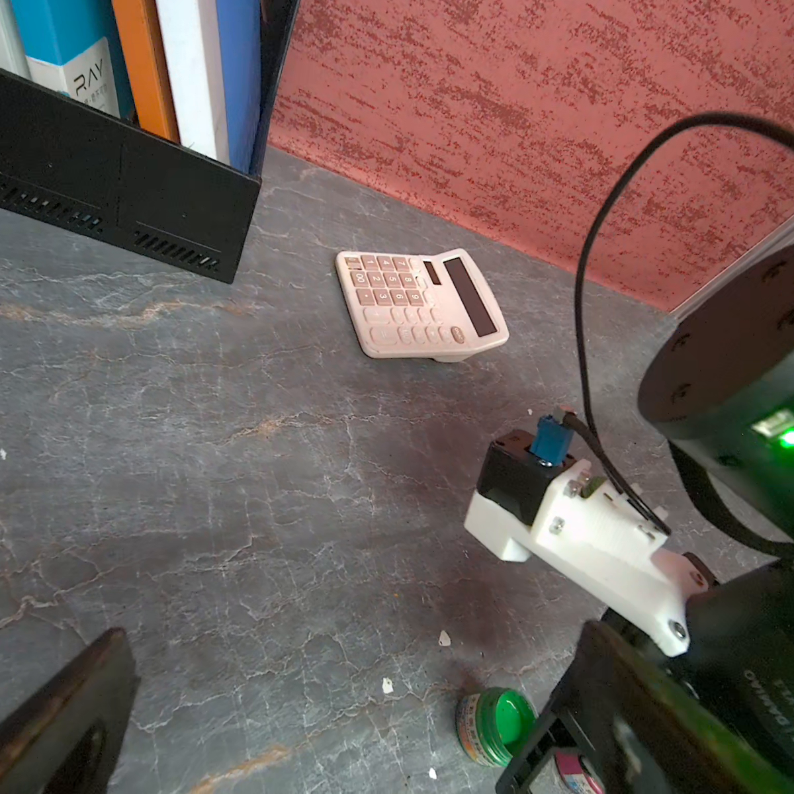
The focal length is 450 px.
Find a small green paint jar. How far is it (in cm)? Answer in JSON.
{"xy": [493, 715], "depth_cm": 23.2}
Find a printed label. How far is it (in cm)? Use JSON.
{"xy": [83, 78], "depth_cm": 26.9}
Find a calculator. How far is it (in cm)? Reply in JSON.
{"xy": [422, 304], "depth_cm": 41.9}
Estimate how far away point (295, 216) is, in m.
0.449
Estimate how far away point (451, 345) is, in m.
0.404
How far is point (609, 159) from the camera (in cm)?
58.1
